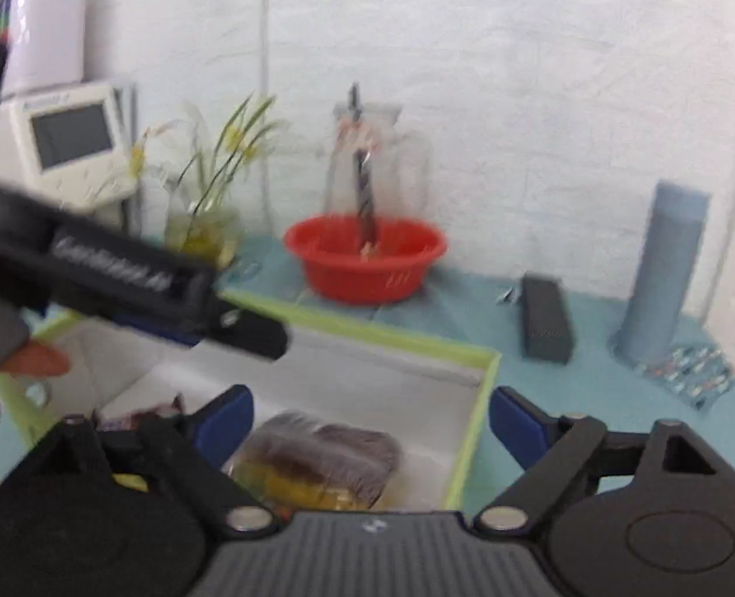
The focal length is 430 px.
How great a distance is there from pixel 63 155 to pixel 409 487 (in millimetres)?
698

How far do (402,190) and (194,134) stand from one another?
0.391 meters

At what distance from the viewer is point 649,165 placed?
1.447 ft

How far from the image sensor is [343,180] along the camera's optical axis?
1.677 ft

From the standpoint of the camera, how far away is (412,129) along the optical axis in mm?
533

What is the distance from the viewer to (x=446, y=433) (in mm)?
273

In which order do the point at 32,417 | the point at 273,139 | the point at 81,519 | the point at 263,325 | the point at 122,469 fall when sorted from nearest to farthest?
the point at 81,519 → the point at 122,469 → the point at 263,325 → the point at 32,417 → the point at 273,139

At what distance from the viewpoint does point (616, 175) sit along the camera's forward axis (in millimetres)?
463

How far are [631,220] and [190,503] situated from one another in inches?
22.39

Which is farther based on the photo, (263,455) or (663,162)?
(663,162)

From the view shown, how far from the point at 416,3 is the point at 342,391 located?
0.473 meters

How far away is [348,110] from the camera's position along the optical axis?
0.472m

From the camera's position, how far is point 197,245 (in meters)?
0.541

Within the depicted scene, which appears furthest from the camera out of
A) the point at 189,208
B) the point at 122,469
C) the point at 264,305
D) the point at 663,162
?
the point at 189,208

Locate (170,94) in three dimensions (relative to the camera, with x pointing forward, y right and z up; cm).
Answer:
(63.3, -34.1, 34.6)

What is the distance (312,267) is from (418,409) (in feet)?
0.797

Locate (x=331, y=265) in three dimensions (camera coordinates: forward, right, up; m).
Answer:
(0.444, -0.037, 0.034)

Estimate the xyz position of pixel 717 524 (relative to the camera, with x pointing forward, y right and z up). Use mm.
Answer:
(42, 52, -35)

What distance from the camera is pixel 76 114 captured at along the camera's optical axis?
0.570m

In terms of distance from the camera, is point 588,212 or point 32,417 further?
point 588,212

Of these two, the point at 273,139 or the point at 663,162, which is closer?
the point at 663,162

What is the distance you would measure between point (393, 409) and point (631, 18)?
516mm

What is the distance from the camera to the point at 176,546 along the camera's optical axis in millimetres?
47
